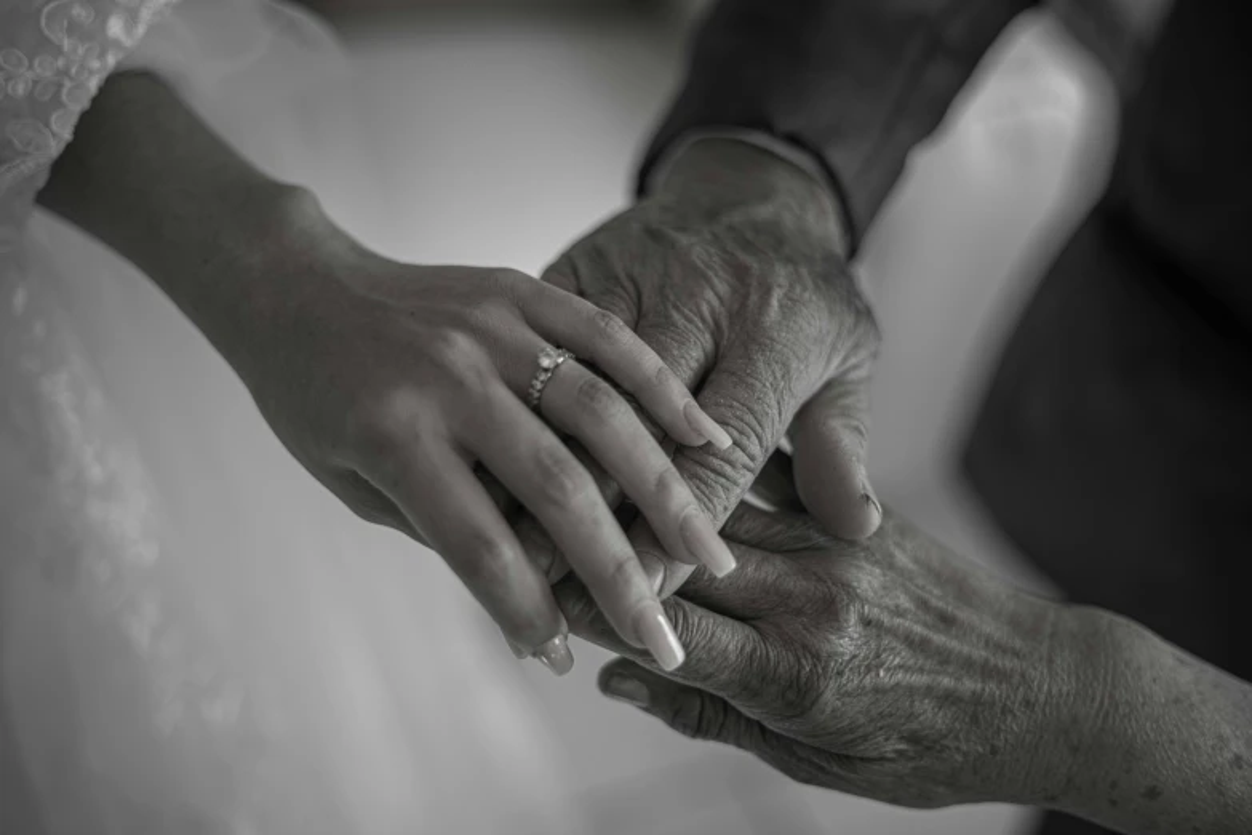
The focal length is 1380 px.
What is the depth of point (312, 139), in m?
0.49
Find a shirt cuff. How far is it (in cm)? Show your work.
Position in the image: (761, 144)
Edge pixels: (670, 143), (838, 195)
Size in the image = sqrt((838 - 670)^2 + (195 - 143)^2) = 176 px
Physical size: about 5.8 cm
Depth = focal length * physical size / size in the image = 1380 * 5.8 / 176 = 45.5 cm
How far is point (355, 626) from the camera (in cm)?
53.0
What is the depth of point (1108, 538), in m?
0.59
